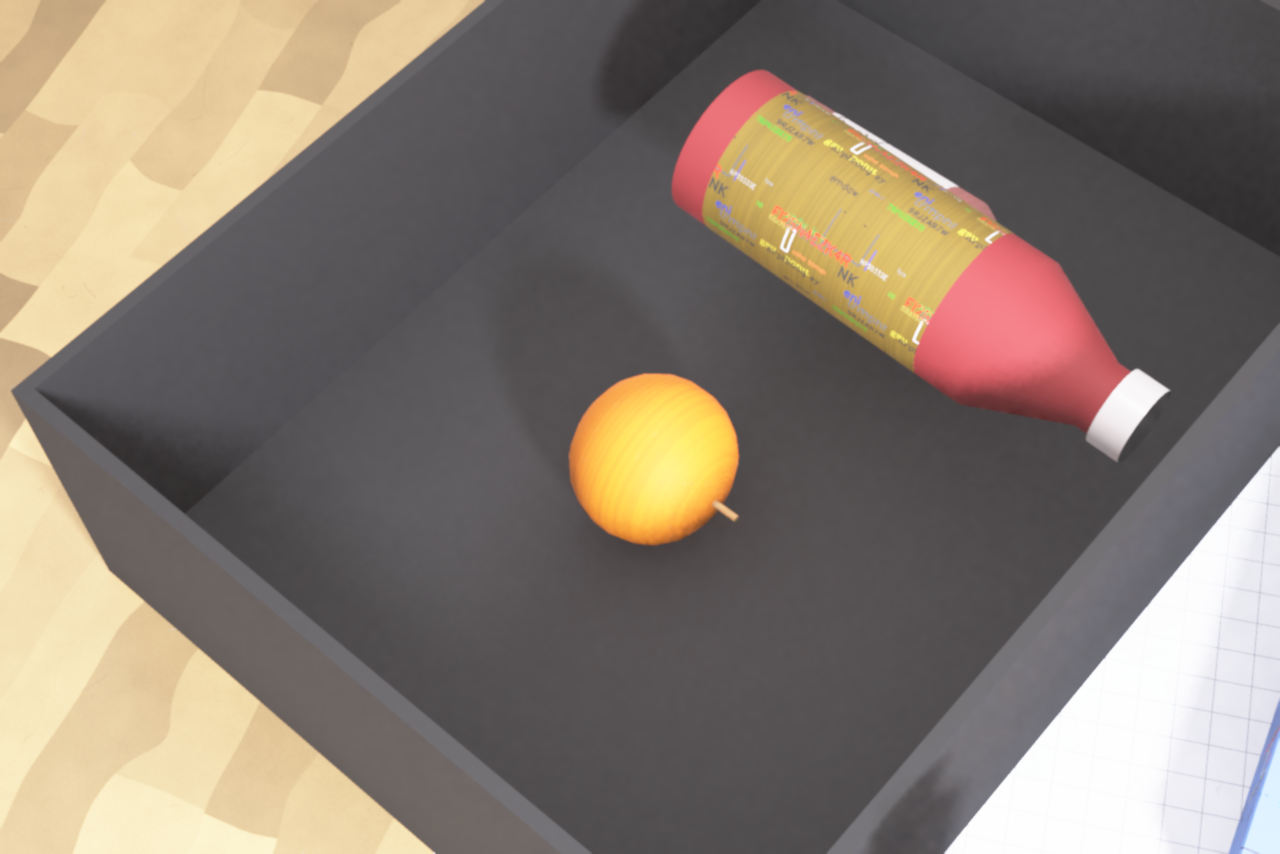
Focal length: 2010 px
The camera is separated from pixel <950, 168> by 83 centimeters.
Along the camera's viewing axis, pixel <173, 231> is 83 centimeters out.
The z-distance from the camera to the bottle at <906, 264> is 69 centimeters.
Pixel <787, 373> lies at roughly 77 centimeters from the camera.
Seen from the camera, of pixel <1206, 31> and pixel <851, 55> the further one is pixel <851, 55>.
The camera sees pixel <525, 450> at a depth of 76 centimeters.
